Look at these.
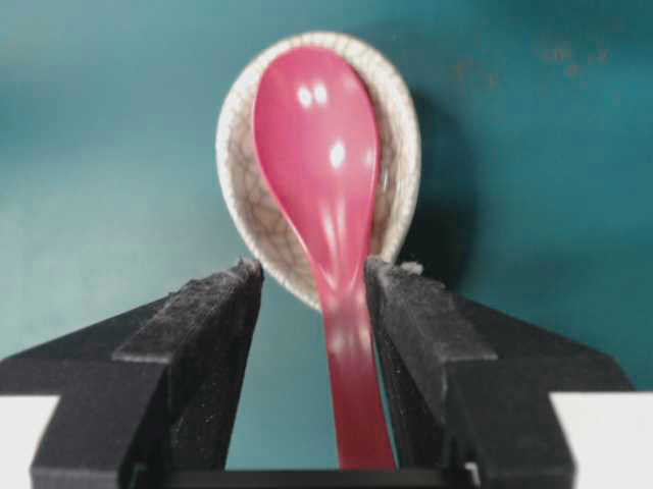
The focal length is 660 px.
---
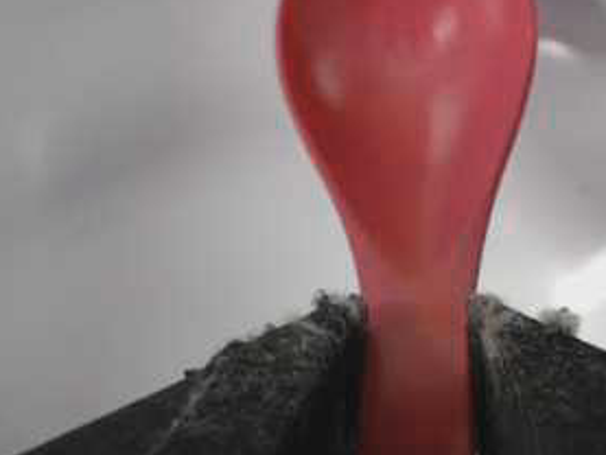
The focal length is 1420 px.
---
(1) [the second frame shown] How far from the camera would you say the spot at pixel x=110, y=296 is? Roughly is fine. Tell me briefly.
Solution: That's 24 centimeters.
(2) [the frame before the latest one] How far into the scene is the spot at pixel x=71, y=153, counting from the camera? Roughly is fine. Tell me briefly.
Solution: It's 26 centimeters away.
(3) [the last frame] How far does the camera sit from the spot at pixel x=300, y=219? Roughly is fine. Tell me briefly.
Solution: Roughly 24 centimeters.
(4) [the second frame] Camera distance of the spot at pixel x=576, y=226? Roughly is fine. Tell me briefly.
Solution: 24 centimeters, roughly.
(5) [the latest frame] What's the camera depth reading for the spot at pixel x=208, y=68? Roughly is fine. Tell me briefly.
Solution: About 24 centimeters from the camera.
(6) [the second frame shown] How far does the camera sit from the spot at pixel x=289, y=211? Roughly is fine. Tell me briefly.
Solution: Roughly 24 centimeters from the viewpoint.
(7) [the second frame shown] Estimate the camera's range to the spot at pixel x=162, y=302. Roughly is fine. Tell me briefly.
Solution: 24 centimeters or so.
